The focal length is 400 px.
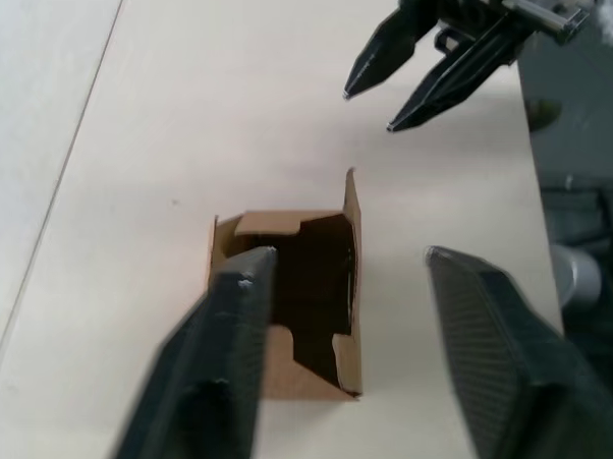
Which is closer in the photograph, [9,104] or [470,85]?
[470,85]

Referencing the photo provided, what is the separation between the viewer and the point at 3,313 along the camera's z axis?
0.256 m

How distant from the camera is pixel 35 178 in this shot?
0.289m

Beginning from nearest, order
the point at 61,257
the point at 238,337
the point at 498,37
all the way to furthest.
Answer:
1. the point at 238,337
2. the point at 498,37
3. the point at 61,257

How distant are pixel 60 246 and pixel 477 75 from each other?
277 mm

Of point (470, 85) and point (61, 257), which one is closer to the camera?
point (470, 85)

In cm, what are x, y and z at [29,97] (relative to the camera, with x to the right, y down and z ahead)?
(-21.8, -10.4, 31.5)

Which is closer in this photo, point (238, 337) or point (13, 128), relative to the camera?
point (238, 337)

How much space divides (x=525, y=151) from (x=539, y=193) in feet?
0.133

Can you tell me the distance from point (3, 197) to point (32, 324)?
9.5 centimetres

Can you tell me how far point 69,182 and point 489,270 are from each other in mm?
302

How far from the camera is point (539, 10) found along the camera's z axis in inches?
7.27

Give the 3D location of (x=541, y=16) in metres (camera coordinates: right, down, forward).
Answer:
(0.110, -0.100, 0.184)

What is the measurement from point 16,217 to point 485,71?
0.307 meters

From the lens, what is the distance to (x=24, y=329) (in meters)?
0.252

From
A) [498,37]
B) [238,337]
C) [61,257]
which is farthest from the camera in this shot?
[61,257]

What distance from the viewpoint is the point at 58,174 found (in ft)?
0.961

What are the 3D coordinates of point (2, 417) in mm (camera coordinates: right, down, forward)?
(-176, 109, 233)

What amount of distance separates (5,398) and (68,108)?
0.210m

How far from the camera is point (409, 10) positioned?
0.713ft

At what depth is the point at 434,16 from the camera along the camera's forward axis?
0.224 meters

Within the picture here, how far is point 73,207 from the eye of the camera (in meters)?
0.285

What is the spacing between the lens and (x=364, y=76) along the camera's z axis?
0.717 ft
